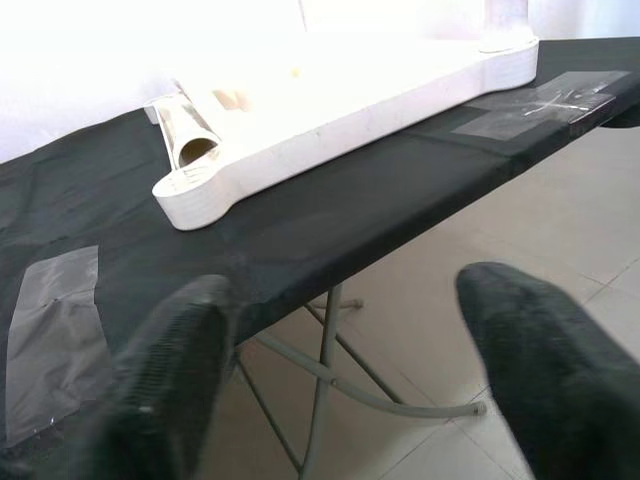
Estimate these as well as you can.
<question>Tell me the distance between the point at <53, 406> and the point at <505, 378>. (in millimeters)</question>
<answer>Approximately 232mm.</answer>
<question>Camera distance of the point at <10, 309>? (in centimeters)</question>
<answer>Approximately 29.8cm.</answer>
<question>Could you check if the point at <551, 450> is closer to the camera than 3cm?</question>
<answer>No.</answer>
